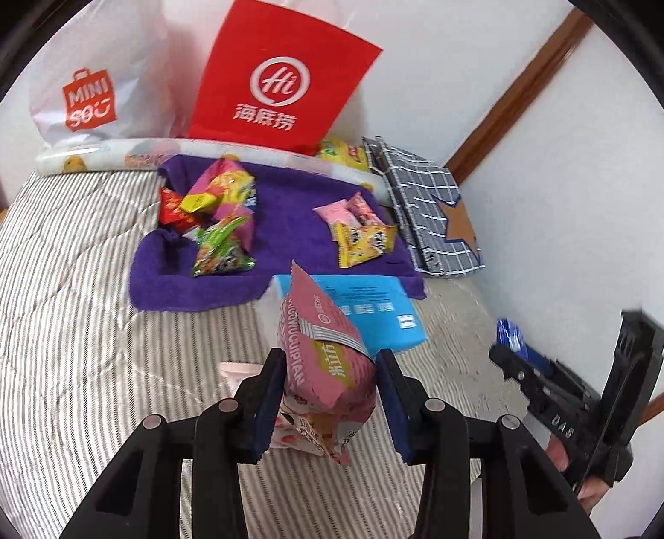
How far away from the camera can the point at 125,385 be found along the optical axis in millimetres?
151

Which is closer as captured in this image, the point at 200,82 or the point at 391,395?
the point at 391,395

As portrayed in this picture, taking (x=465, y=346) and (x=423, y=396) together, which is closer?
(x=423, y=396)

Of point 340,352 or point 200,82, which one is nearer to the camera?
point 340,352

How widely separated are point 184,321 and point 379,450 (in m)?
0.23

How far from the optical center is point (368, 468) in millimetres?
203

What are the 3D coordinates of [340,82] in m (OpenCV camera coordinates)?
(0.013, -0.289, 0.327)

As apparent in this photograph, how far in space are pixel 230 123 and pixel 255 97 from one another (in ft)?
0.19

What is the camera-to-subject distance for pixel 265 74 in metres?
0.29

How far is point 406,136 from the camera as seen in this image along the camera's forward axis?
594 millimetres

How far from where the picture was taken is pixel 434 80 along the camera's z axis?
45.8cm

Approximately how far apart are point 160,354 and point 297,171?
32.2 cm

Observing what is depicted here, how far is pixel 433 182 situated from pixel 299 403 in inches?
24.23

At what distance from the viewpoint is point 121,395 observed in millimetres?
144

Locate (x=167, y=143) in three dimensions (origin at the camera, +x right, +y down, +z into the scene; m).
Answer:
(-0.224, -0.177, 0.278)

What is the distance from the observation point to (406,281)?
1.151 feet

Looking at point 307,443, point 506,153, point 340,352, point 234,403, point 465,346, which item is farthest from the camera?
point 506,153

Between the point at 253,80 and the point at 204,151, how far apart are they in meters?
0.13

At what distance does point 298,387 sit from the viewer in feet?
0.30

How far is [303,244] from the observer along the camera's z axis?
344mm

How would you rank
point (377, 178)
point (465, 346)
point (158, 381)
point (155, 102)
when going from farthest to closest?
point (377, 178) → point (465, 346) → point (155, 102) → point (158, 381)

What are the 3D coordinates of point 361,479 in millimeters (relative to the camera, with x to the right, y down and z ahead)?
(29, 201, 193)

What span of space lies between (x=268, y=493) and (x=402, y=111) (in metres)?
0.71
